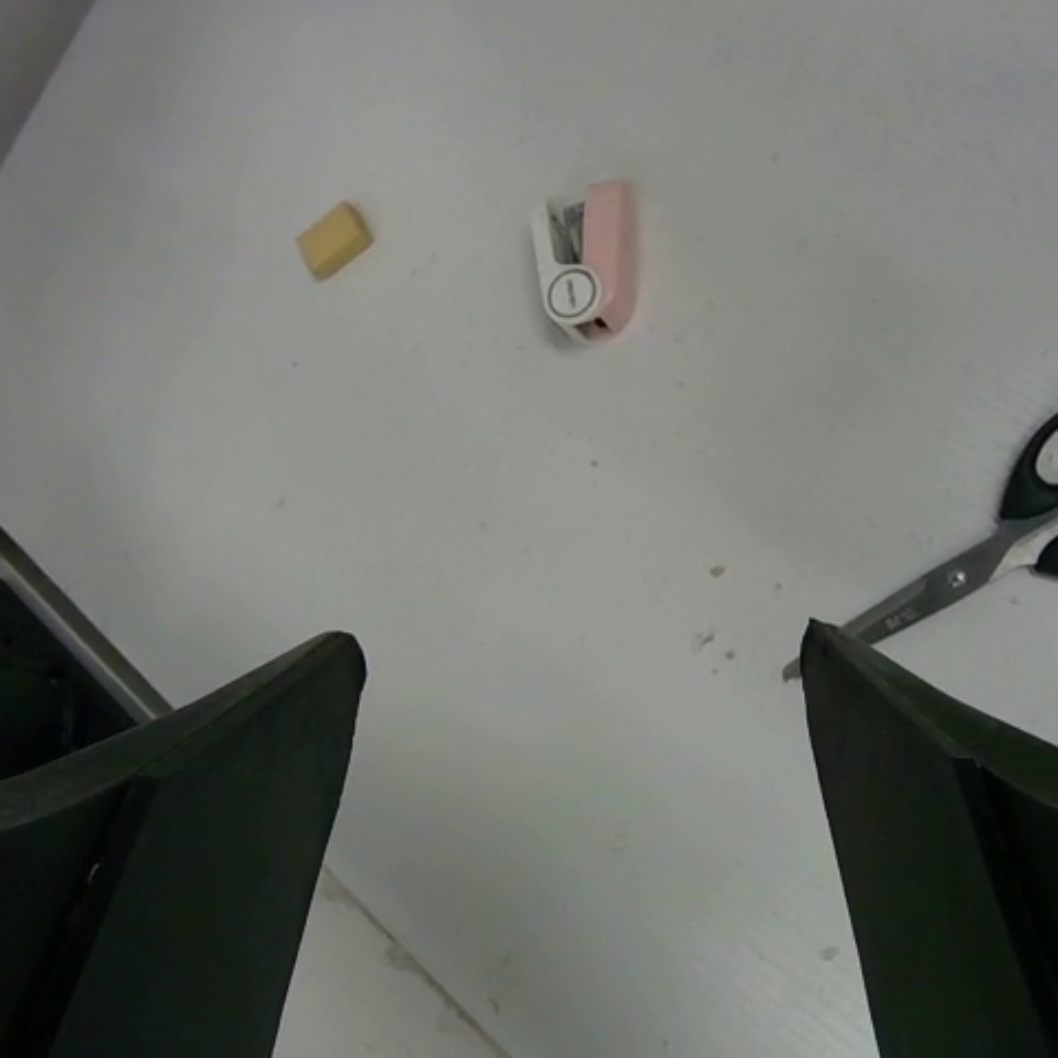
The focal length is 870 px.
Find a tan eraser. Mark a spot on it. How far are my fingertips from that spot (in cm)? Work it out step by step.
Where the fingertips would meet: pixel (579, 648), depth ≈ 14.9 cm
Tan eraser: pixel (338, 236), depth ≈ 42.1 cm
Forward = object depth − fingertip depth = 42.1 − 14.9 = 27.2 cm
Right of the fingertips ≈ -12.7 cm
Down from the fingertips ≈ -16.4 cm
Straight-line distance = √(forward² + right² + down²) = √(27.2² + (-12.7)² + (-16.4)²) = 34.2 cm
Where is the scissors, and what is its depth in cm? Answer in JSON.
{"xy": [1050, 523], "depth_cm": 29.9}
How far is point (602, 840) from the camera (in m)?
0.342
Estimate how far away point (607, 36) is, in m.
0.398
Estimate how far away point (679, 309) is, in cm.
36.5
